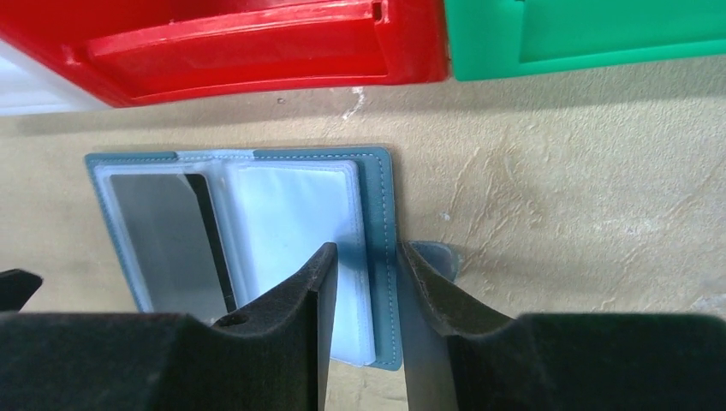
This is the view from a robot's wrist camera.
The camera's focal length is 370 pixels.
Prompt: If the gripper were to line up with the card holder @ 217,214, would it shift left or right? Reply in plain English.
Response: To grasp the card holder @ 217,214, the jaws have to slide left.

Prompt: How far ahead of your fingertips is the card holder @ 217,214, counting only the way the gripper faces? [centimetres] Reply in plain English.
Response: Only counting the approach direction, the card holder @ 217,214 is forward of the fingertip plane by 2cm.

